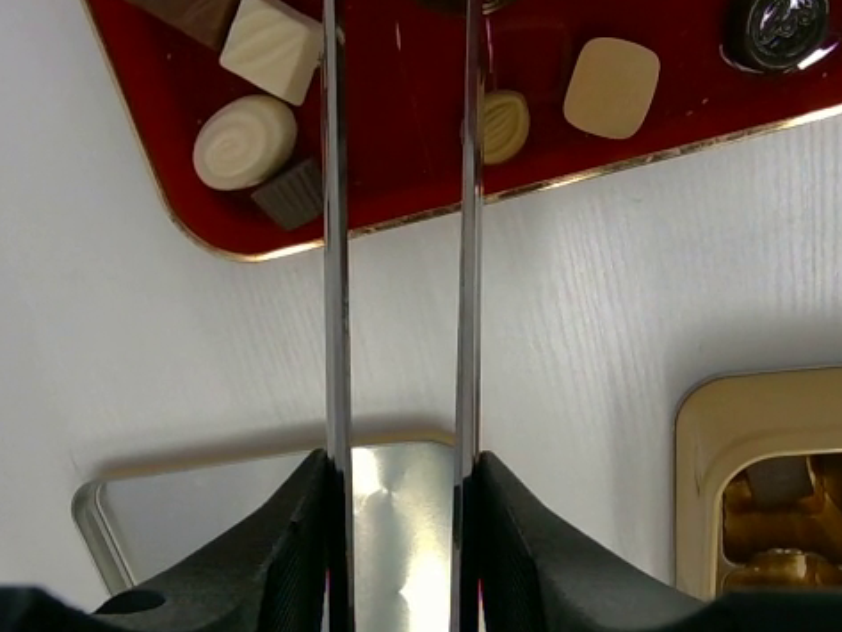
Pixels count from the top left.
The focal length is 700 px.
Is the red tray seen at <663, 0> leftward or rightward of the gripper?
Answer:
The red tray? right.
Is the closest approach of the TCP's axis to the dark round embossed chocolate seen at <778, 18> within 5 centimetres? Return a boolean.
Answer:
False
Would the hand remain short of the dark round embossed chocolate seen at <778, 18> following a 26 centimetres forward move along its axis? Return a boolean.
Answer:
False
